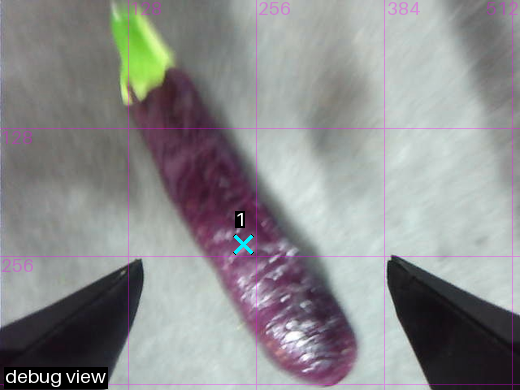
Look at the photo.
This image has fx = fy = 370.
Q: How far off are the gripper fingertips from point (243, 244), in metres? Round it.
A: ~0.02 m
